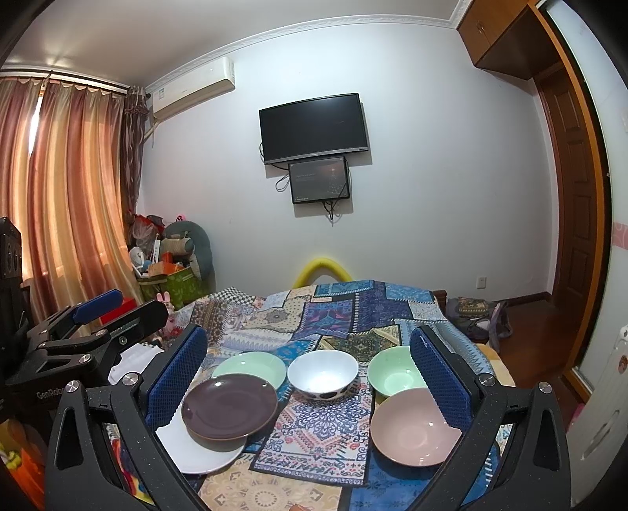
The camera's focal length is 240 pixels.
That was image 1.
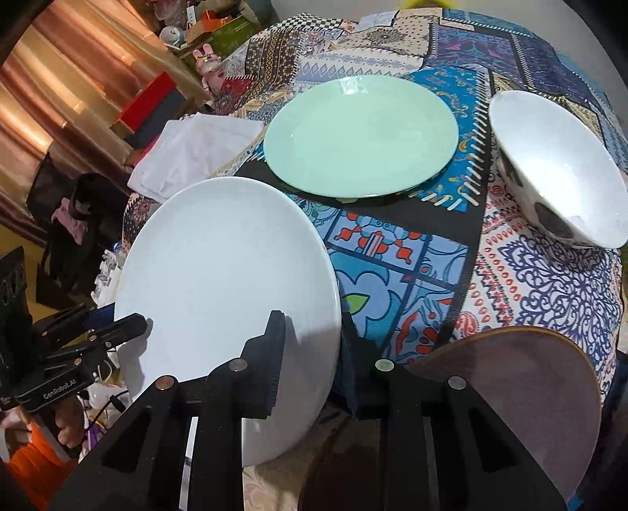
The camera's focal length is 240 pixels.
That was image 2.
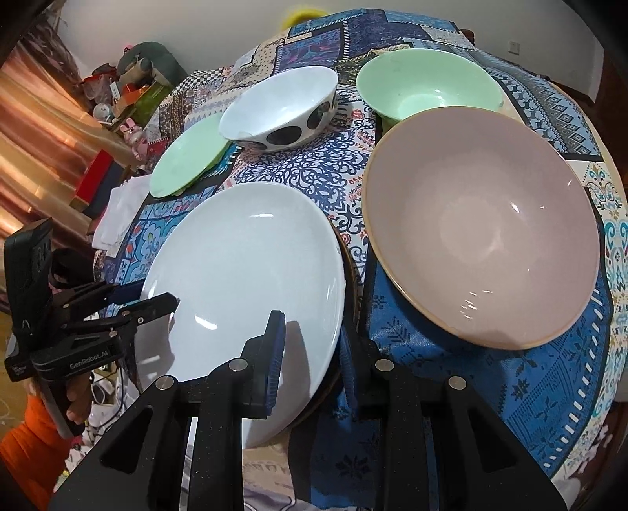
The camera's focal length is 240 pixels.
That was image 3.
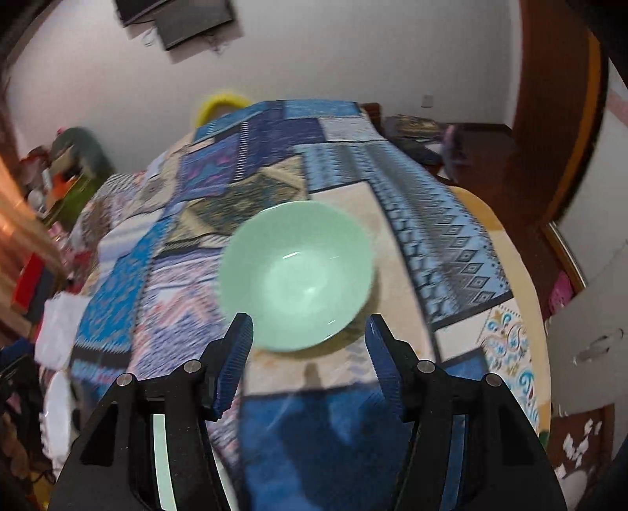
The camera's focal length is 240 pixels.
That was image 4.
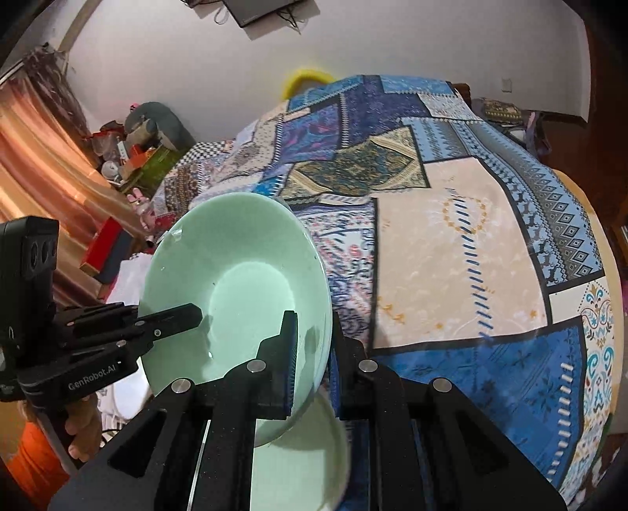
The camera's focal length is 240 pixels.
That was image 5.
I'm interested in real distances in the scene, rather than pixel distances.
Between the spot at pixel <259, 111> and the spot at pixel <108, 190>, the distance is 123.2 cm.
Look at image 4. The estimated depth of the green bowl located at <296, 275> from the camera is 26.1 cm.
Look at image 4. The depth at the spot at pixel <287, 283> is 26.0 cm.
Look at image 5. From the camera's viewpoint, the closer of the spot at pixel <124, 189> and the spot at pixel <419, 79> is the spot at pixel <419, 79>.
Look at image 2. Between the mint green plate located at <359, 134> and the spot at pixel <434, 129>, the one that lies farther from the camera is the mint green plate located at <359, 134>.
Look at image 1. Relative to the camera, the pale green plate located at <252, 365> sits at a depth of 57.9 cm.
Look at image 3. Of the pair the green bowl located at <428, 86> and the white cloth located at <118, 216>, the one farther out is the white cloth.
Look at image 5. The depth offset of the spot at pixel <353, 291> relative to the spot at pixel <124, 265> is -53.5 cm.
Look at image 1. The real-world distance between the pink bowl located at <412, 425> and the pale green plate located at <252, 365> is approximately 41.9 cm.
